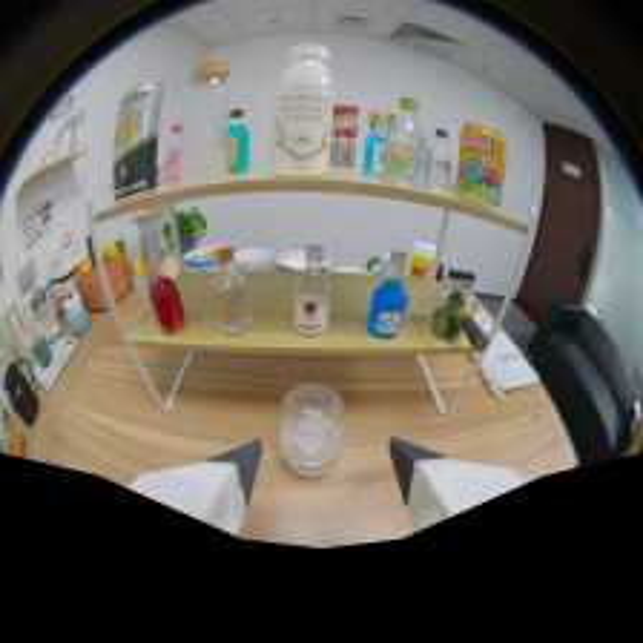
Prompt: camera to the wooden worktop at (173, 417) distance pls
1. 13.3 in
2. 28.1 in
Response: 1

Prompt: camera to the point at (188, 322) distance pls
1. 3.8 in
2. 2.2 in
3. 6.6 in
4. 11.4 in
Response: 4

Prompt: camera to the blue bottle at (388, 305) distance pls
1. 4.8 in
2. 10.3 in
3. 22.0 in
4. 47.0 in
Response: 2

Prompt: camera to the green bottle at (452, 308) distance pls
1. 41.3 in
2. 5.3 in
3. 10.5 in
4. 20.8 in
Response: 3

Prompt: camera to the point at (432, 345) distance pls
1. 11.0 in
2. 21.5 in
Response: 1

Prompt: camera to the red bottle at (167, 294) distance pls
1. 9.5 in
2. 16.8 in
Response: 1

